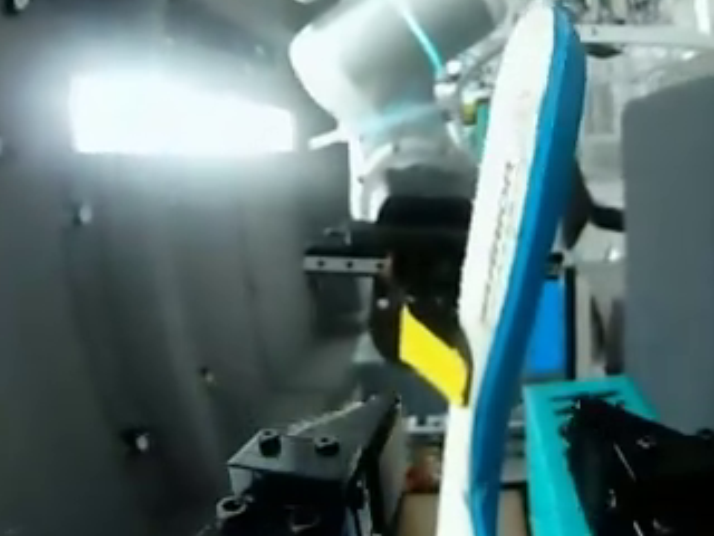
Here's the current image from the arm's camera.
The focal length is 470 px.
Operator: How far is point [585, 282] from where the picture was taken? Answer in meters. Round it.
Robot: 1.25
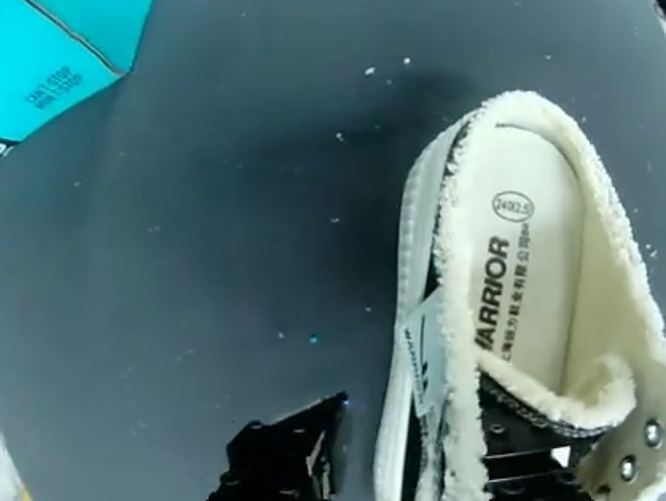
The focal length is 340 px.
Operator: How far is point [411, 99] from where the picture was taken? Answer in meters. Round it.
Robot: 0.15
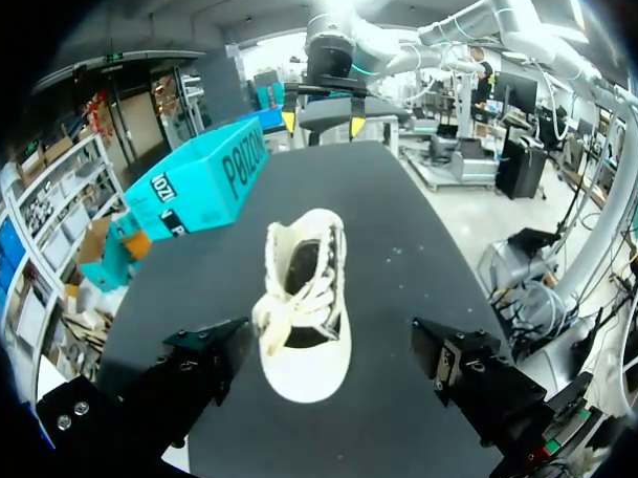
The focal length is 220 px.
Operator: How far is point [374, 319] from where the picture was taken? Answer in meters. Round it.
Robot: 0.25
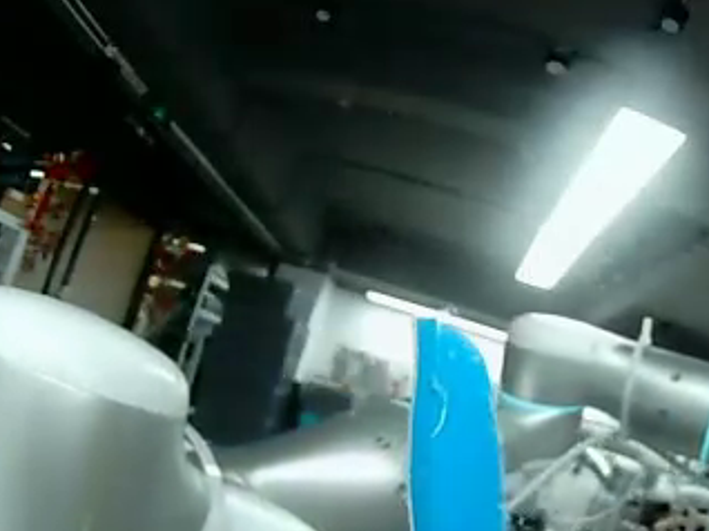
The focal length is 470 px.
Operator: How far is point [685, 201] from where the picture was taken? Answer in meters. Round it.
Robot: 2.39
